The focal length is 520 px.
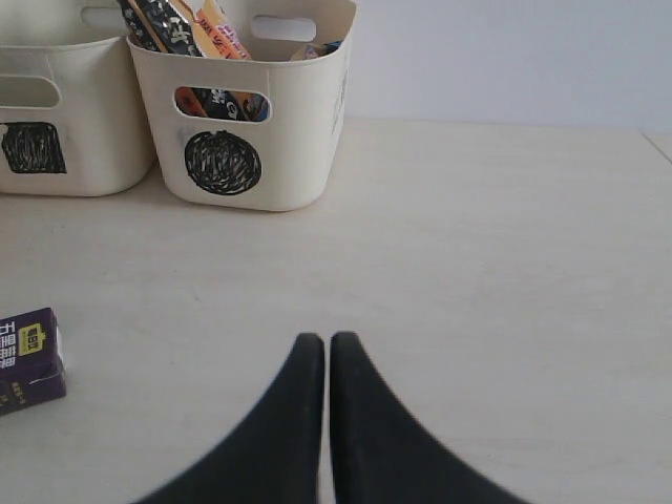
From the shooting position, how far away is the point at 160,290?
393 millimetres

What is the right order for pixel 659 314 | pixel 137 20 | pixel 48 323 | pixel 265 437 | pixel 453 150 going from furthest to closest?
pixel 453 150, pixel 137 20, pixel 659 314, pixel 48 323, pixel 265 437

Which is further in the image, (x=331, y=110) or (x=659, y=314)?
(x=331, y=110)

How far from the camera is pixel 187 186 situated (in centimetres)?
47.3

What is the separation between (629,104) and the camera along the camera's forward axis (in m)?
0.629

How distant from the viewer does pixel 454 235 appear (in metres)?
0.464

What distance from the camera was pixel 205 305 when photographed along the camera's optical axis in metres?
0.381

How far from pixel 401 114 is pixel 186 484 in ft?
2.081

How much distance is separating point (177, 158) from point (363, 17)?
28.6 centimetres

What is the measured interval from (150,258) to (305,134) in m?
0.162

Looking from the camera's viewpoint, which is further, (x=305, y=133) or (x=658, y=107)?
(x=658, y=107)

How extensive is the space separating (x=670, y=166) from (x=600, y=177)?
0.096 m

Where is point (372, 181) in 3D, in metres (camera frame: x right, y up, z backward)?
(0.039, 0.051, -0.537)

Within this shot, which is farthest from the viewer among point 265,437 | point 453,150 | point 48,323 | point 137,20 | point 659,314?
point 453,150

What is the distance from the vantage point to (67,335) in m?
0.354

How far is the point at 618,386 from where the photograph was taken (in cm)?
33.4

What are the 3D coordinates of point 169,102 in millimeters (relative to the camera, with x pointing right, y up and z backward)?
(-134, 103, -421)

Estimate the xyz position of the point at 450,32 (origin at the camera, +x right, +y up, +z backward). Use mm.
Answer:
(133, 227, -597)

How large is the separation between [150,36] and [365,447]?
1.417 ft

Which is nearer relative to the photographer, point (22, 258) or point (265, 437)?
point (265, 437)

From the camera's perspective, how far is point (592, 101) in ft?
2.071

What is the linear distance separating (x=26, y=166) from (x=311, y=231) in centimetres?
26.0

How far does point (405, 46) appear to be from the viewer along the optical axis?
2.004ft
